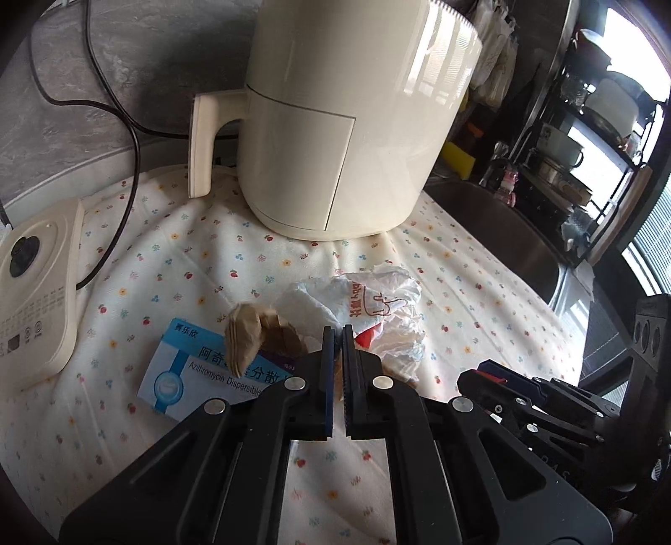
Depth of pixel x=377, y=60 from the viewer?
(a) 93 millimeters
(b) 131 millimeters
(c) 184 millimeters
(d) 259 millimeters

(b)

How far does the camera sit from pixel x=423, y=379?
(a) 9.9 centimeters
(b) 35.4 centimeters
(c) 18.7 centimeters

(c)

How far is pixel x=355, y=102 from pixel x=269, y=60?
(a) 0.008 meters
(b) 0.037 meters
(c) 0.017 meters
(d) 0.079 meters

(d)

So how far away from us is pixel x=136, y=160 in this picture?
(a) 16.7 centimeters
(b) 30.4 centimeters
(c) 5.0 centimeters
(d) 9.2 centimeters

(a)

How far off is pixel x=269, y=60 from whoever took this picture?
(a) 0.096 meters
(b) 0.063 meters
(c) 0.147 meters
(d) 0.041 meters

(c)

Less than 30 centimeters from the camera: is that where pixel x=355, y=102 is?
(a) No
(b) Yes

(b)

